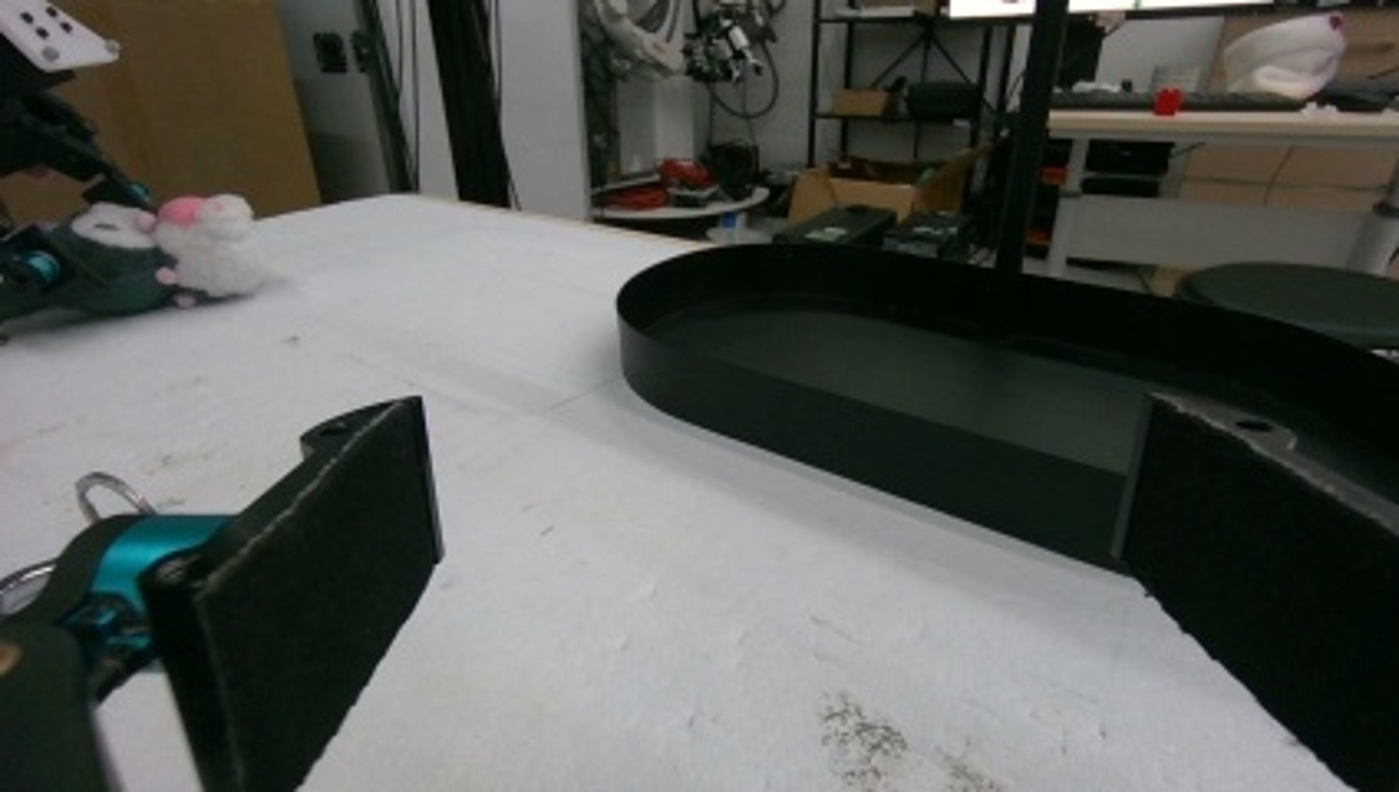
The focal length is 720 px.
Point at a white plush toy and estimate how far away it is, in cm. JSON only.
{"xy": [202, 222], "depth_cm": 38.5}
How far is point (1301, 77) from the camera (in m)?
1.33
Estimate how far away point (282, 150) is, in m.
1.79
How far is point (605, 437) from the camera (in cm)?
26.5
